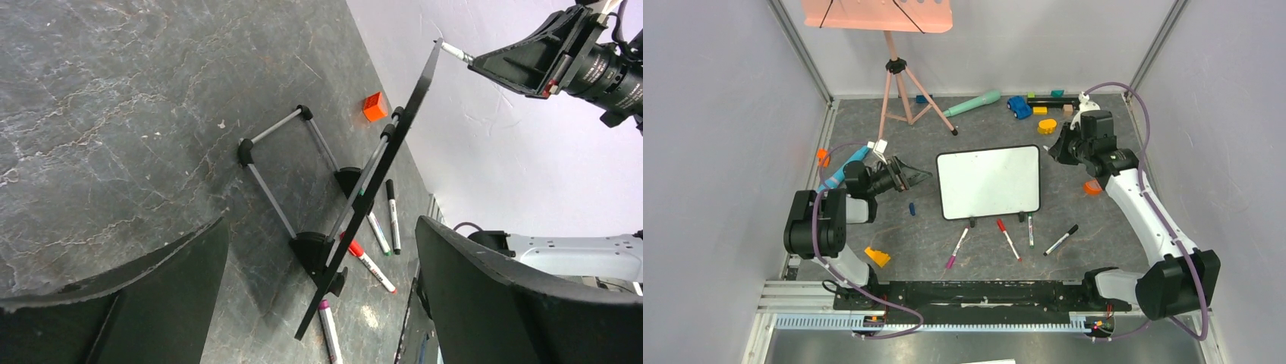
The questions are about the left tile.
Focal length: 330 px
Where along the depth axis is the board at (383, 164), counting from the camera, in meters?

0.159 m.

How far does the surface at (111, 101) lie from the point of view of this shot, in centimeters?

20.6 cm.

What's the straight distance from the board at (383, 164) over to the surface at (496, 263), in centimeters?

7.7 cm.

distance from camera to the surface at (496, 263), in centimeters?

9.2 cm.

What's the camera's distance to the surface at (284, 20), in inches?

17.8 in.

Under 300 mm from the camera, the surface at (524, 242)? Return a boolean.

False

